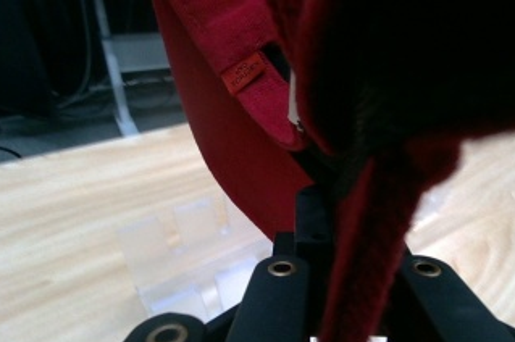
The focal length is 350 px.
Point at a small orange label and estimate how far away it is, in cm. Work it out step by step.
Location: (244, 71)
Edge pixels: (226, 85), (262, 58)
Size in pixels = √((262 − 226)² + (85 − 58)²) = 45 px
True size ≈ 1.7 cm
Depth = focal length × true size / size in pixels = 350 × 1.7 / 45 = 13.2 cm
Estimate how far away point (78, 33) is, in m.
1.426
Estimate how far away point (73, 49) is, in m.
1.447
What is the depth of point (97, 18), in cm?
130.7
